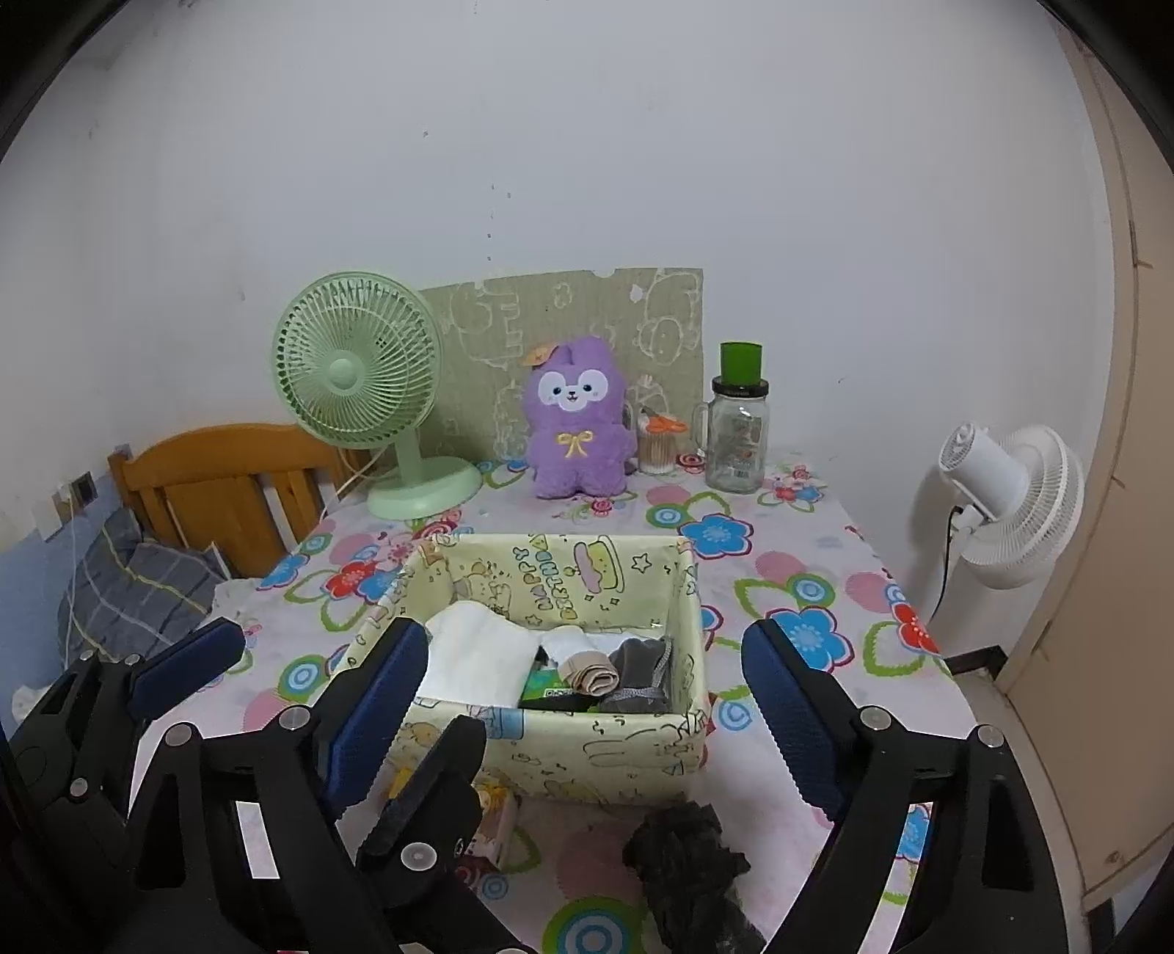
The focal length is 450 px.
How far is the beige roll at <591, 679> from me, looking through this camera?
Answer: about 24 cm
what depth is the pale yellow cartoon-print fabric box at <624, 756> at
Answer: about 19 cm
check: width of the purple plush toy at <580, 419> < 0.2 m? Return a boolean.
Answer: true
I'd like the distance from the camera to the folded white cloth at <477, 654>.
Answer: about 27 cm
